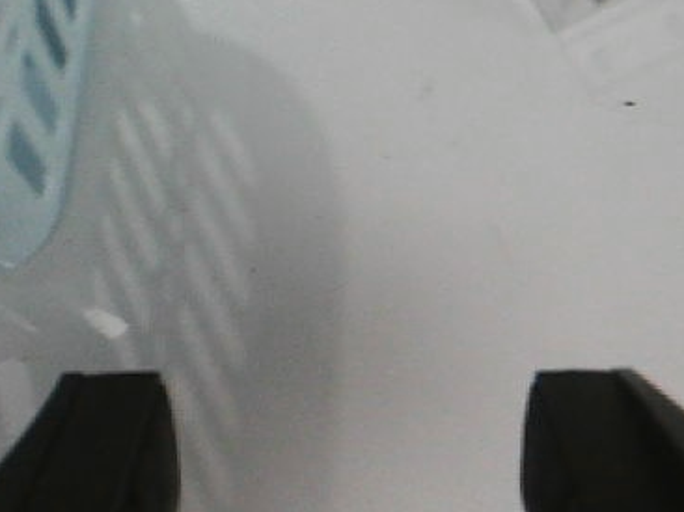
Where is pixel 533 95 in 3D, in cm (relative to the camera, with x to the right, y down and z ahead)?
(6.8, -5.7, 32.2)

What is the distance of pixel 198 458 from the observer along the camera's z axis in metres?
0.29

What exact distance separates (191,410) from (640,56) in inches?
7.79

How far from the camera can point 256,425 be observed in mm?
296

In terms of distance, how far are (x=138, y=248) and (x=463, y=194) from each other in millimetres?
111

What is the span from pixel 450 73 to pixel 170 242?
0.376ft

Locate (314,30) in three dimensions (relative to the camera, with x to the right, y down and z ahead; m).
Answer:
(-0.010, -0.081, 0.326)

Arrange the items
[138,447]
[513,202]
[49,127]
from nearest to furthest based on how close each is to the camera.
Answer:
[138,447] → [49,127] → [513,202]

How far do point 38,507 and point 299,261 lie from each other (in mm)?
221

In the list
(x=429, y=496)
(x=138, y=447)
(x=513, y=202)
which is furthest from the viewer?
(x=513, y=202)

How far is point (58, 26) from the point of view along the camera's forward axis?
270mm

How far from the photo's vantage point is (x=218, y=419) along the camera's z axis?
0.973 ft

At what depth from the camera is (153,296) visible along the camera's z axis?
30.5 centimetres

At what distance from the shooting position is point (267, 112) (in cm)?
31.9

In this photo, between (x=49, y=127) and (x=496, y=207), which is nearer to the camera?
(x=49, y=127)

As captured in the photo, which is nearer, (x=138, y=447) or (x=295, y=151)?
(x=138, y=447)

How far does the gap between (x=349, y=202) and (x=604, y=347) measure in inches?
3.78

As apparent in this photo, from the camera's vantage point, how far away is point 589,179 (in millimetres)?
315

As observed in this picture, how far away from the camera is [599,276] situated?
12.12 inches

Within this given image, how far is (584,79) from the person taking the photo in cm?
32.4

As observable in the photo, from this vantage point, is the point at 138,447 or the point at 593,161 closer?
the point at 138,447

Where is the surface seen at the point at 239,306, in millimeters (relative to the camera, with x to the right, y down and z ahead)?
(-34, 17, 304)
